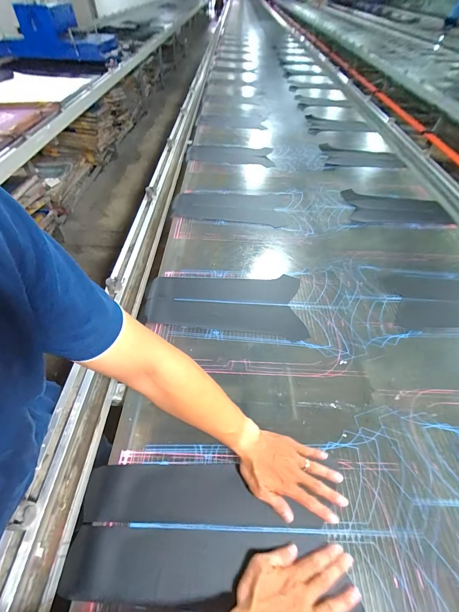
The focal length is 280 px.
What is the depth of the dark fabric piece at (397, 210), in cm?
111.0
